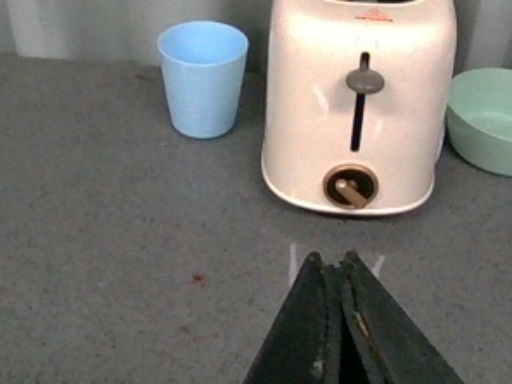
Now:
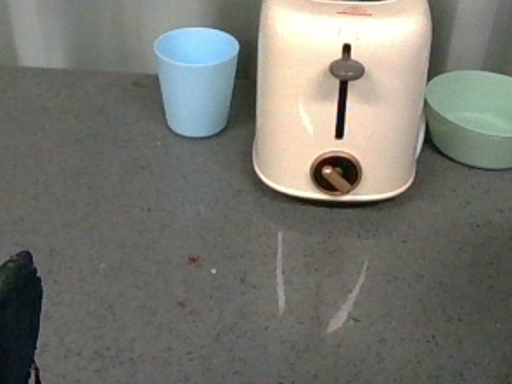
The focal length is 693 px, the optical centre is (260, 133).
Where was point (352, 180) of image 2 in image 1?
[367, 194]
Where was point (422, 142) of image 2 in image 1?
[441, 149]
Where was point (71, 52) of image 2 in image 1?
[72, 41]
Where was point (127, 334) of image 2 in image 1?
[126, 363]
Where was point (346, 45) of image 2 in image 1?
[365, 54]
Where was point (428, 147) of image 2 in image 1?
[446, 152]
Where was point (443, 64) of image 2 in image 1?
[464, 60]
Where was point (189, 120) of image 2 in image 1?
[195, 120]
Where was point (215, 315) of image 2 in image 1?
[220, 342]
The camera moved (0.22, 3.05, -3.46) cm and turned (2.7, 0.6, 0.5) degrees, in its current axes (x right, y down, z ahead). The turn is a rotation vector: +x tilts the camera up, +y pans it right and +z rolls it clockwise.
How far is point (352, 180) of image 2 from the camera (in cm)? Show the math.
In image 1: (367, 194)
Lens distortion: small
Without the rotation = (367, 194) rotated by (-2.7, -0.6, -0.5) degrees = (361, 226)
Parallax in y = 226 − 180 = 46 px
Pixels from centre = 226 − 133 = 93 px
Depth = (focal length × move down − pixels from centre × move ahead) ÷ parallax = (693 × 3.05 − 93 × (-3.46)) ÷ 46 = (2113.65 − (-321.78)) ÷ 46 = 2435.43 ÷ 46 = 52.9 cm
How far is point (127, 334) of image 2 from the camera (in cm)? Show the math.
In image 1: (126, 363)
Lens distortion: small
Without the rotation = (126, 363) rotated by (-2.7, -0.6, -0.5) degrees = (118, 402)
Parallax in y = 402 − 334 = 68 px
Pixels from centre = 402 − 133 = 269 px
Depth = (focal length × move down − pixels from centre × move ahead) ÷ parallax = (693 × 3.05 − 269 × (-3.46)) ÷ 68 = (2113.65 − (-930.74)) ÷ 68 = 3044.39 ÷ 68 = 44.8 cm
